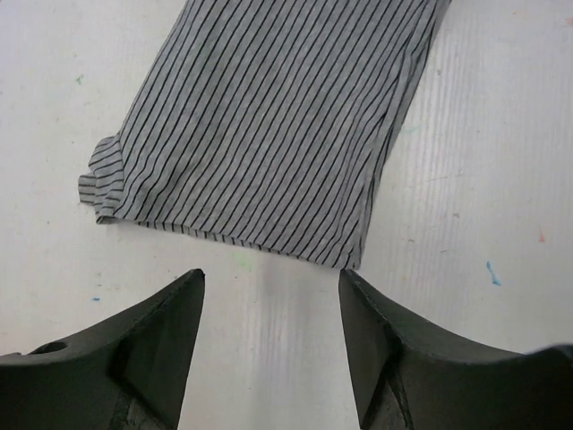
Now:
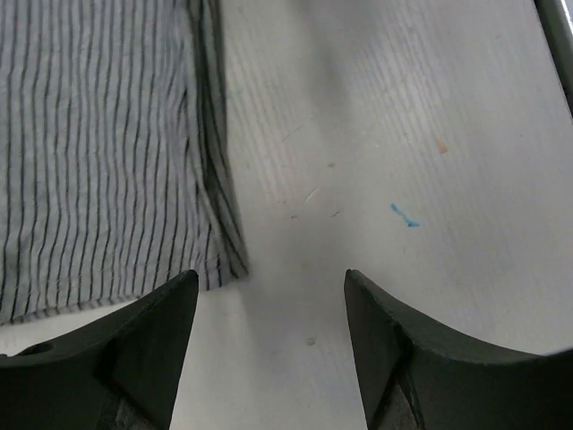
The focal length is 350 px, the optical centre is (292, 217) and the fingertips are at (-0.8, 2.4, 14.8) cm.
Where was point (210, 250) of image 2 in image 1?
[351, 239]
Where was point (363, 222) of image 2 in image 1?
[461, 266]
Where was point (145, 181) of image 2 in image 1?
[312, 163]
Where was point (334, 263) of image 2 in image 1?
[427, 287]
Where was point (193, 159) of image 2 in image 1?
[368, 167]
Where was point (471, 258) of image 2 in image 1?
[528, 324]
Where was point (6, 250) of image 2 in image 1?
[176, 166]
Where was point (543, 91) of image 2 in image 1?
out of view
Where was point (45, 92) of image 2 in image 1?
[262, 60]
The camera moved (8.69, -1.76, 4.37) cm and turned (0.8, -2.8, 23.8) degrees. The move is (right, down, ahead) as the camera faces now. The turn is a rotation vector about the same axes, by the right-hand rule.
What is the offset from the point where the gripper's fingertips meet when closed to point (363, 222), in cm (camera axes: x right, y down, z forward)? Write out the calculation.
Match in image 1: (461, 266)
Lens distortion: small
Corrected for the turn = (461, 266) rotated by (-0.8, 2.8, -23.8) degrees = (489, 194)
Disparity in x = 489 - 363 = 126 px
Pixels from centre = 489 - 292 = 197 px
Depth = (focal length * move right - pixels from centre * move ahead) / disparity = (350 * 8.69 - 197 * 4.37) / 126 = (3041.5 - 860.89) / 126 = 2180.61 / 126 = 17.3 cm
Right of the camera = (x - centre x) * depth / focal length = (363 - 292) * 17.3 / 350 = 3.5 cm
Down from the camera = (y - centre y) * depth / focal length = (222 - 217) * 17.3 / 350 = 0.2 cm
Offset = (right, down, depth) - fingertips = (3.5, 0.2, 17.3) - (-0.8, 2.4, 14.8) = (4.3, -2.2, 2.5) cm
If I closed now, would that point be between the fingertips? no
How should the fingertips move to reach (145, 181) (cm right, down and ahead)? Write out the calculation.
Match in image 1: (312, 163)
Lens distortion: small
Corrected for the turn = (312, 163) rotated by (-0.8, 2.8, -23.8) degrees = (306, 161)
Disparity in x = 306 - 145 = 161 px
Pixels from centre = 306 - 292 = 14 px
Depth = (focal length * move right - pixels from centre * move ahead) / disparity = (350 * 8.69 - 14 * 4.37) / 161 = (3041.5 - 61.18) / 161 = 2980.32 / 161 = 18.5 cm
Right of the camera = (x - centre x) * depth / focal length = (145 - 292) * 18.5 / 350 = -7.8 cm
Down from the camera = (y - centre y) * depth / focal length = (181 - 217) * 18.5 / 350 = -1.9 cm
Offset = (right, down, depth) - fingertips = (-7.8, -1.9, 18.5) - (-0.8, 2.4, 14.8) = (-7.0, -4.3, 3.7) cm
If I closed now, would that point be between the fingertips? no
